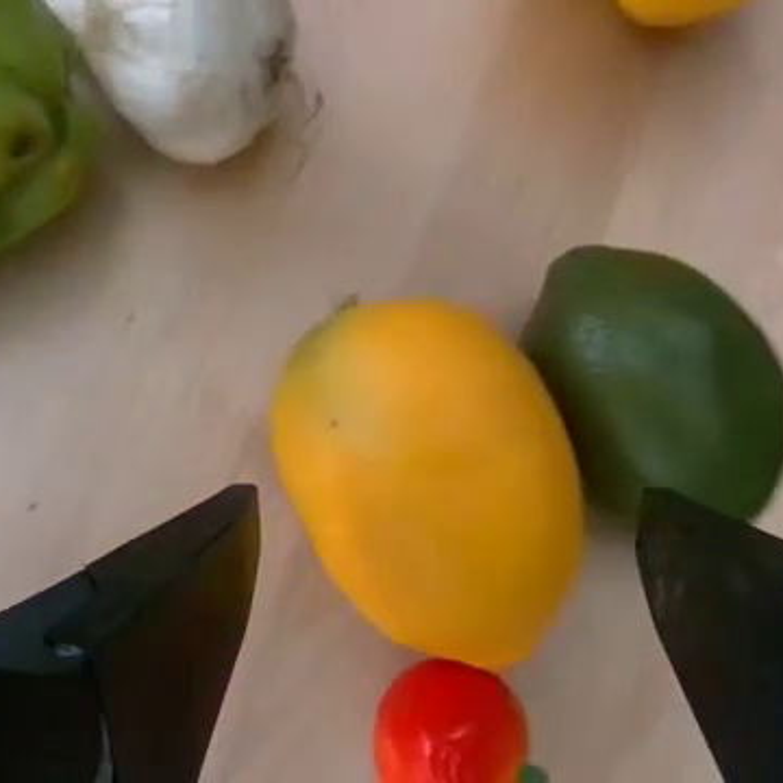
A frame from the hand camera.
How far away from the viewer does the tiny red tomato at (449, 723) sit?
13.9 cm.
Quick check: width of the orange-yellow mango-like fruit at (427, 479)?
5.2 cm.
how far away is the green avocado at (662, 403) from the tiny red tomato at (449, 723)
7.6 cm.
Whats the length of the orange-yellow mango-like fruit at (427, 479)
7.6 cm.
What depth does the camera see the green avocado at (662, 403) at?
13.9 cm.
